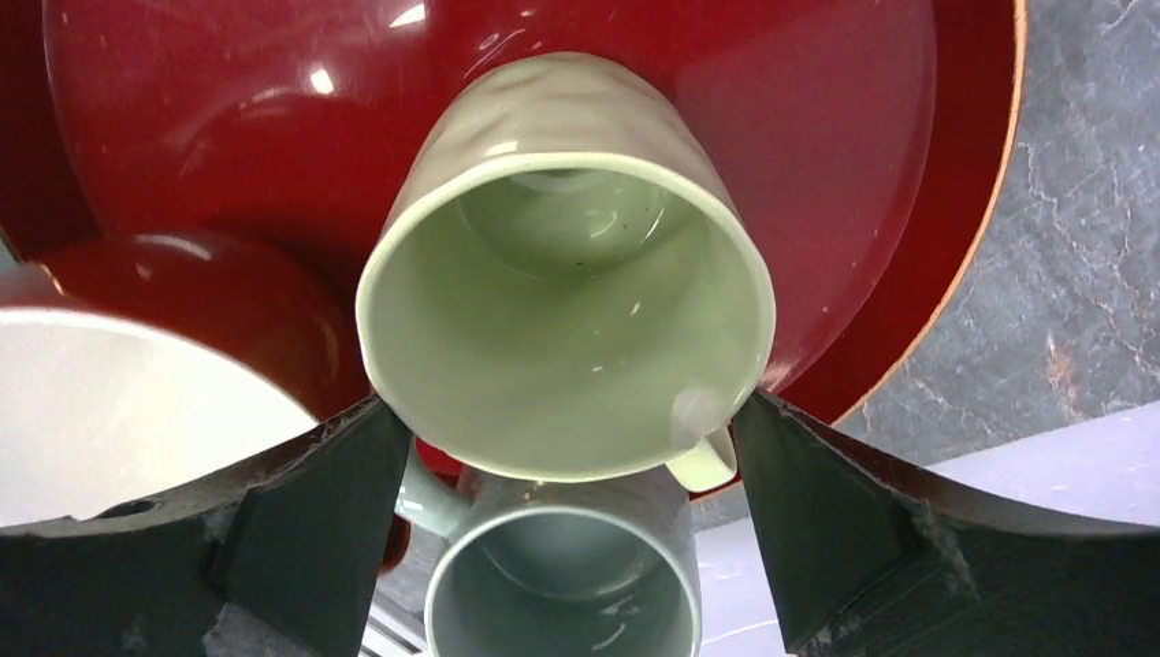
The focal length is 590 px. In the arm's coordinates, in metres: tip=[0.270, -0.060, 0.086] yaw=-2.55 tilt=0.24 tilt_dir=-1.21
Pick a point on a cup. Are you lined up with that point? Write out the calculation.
Cup: at (565, 297)
Spot straight below the gripper: (565, 325)
Offset right in the picture ≈ 0.000 m
Offset up in the picture ≈ -0.001 m
Picture right, in the arm's axes = (cos(yaw), sin(yaw)) = (cos(-2.55), sin(-2.55)) = (-0.830, -0.558)
Picture up, in the arm's axes = (-sin(yaw), cos(yaw)) = (0.558, -0.830)
Move = offset right * picture right + offset up * picture up = 0.000 * (-0.830, -0.558) + (-0.001) * (0.558, -0.830) = (-0.001, 0.001) m
New position = tip + move = (0.270, -0.060) + (-0.001, 0.001) = (0.269, -0.059) m
Length of the move = sqrt((-0.001)^2 + 0.001^2) = 0.001 m
Lined up (within 0.02 m)? 0.001 < 0.02, so yes
